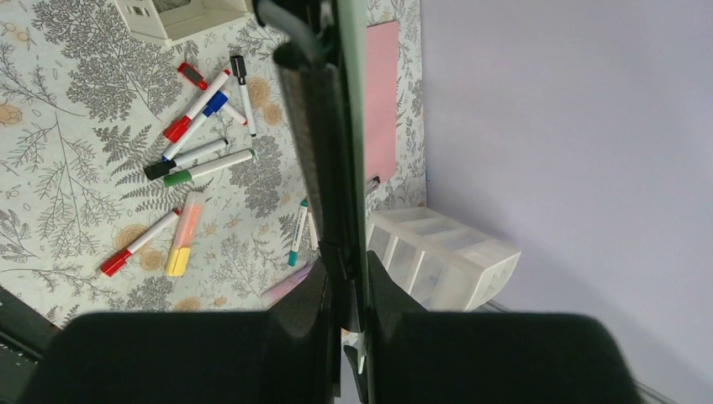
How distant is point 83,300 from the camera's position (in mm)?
414

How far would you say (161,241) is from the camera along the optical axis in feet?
1.504

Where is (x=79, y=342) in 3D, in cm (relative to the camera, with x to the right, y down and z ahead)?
(-2.6, 1.2, 3.3)

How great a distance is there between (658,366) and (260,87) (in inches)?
37.78

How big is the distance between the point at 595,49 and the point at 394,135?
36.2 centimetres

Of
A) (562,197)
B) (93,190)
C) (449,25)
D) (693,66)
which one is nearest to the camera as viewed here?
(93,190)

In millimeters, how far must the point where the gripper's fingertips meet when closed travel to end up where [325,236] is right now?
66

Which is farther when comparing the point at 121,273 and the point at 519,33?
the point at 519,33

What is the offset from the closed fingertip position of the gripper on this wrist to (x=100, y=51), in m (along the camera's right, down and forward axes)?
(-0.244, -0.166, 0.192)

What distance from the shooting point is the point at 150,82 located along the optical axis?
1.250ft

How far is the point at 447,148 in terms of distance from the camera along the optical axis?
2.652 feet

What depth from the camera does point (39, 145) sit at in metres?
0.334

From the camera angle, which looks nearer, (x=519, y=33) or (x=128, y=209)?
(x=128, y=209)

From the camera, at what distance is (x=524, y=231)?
2.612 feet

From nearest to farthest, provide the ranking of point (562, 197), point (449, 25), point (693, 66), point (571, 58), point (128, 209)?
point (128, 209)
point (693, 66)
point (571, 58)
point (449, 25)
point (562, 197)

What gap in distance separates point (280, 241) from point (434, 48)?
45.8 centimetres

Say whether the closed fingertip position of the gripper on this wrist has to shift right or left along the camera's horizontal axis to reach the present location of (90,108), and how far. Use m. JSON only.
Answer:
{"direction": "left", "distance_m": 0.261}

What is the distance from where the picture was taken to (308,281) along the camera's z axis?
0.102 meters

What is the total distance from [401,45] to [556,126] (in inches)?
11.97

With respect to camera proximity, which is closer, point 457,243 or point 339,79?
point 339,79

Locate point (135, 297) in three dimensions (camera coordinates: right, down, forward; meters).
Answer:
(-0.286, 0.118, 0.461)

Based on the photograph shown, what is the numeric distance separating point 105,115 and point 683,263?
0.851 m

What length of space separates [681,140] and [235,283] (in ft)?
2.245

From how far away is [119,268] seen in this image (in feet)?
1.417

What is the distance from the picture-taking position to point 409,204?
0.903 meters

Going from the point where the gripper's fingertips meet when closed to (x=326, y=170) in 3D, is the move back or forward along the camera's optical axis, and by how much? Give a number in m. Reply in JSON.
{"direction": "back", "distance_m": 0.079}

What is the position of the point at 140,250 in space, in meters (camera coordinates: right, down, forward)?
(-0.268, 0.055, 0.443)
